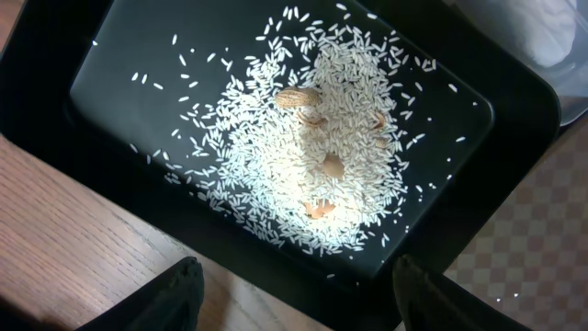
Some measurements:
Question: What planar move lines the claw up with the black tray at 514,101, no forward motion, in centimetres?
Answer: right by 13.3 cm / up by 2.9 cm

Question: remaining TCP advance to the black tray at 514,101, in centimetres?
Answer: 10.8 cm

